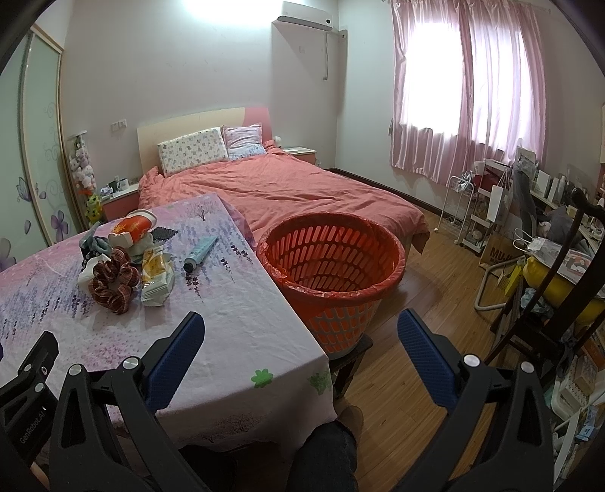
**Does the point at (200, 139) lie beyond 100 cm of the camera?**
Yes

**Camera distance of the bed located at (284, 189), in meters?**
Estimated at 1.449 m.

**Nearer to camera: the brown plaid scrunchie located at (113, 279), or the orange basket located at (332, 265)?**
That would be the brown plaid scrunchie.

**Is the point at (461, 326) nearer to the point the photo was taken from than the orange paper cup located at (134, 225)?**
No

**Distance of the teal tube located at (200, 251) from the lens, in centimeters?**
Close to 36.6 cm.

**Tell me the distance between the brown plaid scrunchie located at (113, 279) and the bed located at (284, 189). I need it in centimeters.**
I'd say 126.9 cm.

